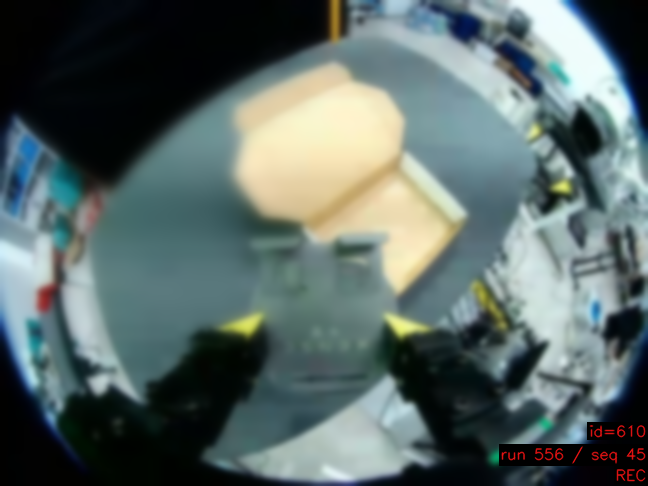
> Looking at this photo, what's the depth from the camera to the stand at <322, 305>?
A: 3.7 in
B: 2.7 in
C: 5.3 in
A
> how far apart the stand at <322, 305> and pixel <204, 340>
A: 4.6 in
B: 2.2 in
B
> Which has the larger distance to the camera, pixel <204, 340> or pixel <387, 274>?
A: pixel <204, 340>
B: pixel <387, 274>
B
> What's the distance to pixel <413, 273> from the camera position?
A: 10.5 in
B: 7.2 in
A
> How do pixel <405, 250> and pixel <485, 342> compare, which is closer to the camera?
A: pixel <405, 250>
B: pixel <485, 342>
A
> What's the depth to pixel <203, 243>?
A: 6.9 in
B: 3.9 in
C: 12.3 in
C
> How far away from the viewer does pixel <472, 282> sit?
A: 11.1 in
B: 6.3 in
A
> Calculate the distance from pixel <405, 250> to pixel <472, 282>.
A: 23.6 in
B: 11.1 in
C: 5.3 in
C
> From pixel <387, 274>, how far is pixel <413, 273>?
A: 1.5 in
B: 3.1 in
A
